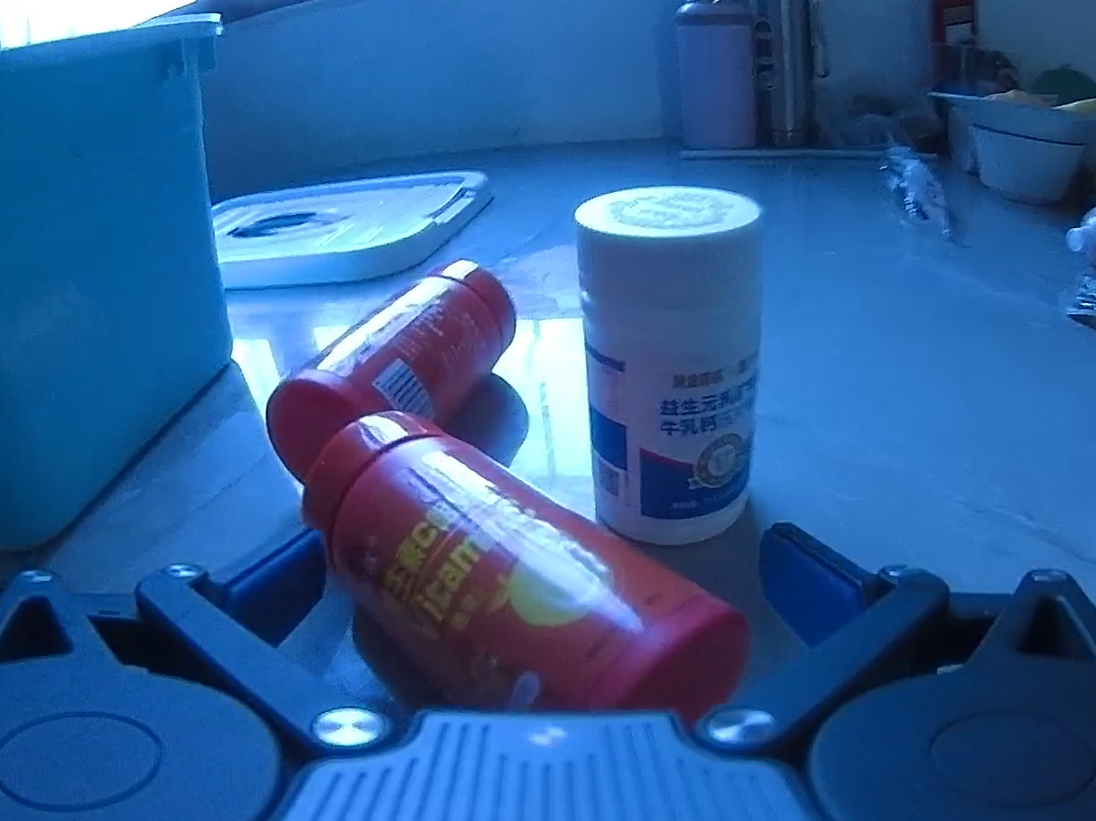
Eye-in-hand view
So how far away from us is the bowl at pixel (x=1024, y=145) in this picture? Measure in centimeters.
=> 44.9
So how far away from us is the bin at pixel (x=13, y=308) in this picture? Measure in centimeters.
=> 17.5
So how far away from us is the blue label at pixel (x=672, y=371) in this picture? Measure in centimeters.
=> 17.0
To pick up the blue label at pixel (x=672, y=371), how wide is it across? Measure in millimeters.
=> 47
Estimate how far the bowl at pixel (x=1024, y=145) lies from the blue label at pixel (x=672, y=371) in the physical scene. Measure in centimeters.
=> 50.8
